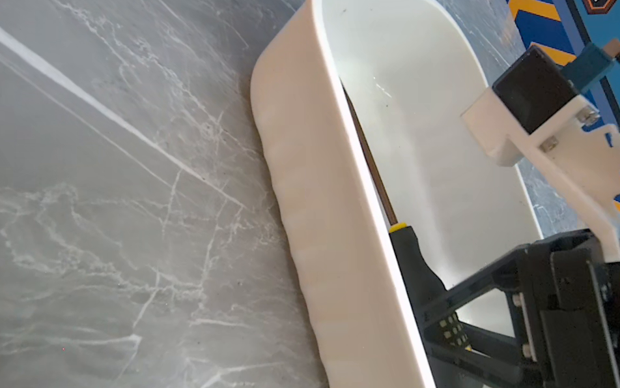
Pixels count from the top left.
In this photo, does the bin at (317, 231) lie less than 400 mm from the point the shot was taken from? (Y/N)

Y

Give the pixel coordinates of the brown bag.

not in frame

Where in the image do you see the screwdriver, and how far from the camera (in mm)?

(411, 259), 251 mm

